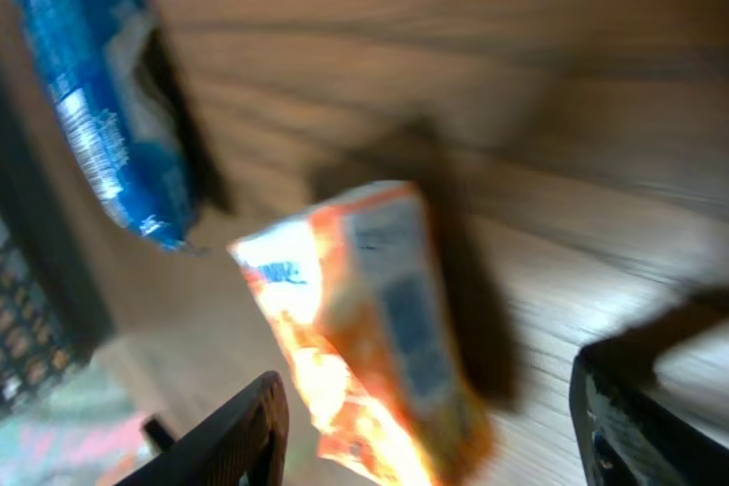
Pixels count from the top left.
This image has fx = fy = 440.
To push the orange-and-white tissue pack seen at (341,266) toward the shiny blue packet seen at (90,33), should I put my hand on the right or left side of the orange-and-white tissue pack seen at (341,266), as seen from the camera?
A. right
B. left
A.
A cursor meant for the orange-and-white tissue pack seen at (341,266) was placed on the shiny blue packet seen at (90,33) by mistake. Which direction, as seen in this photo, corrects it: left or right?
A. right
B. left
A.
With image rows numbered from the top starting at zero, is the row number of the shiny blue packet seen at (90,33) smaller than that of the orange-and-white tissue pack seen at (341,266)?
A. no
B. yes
B.
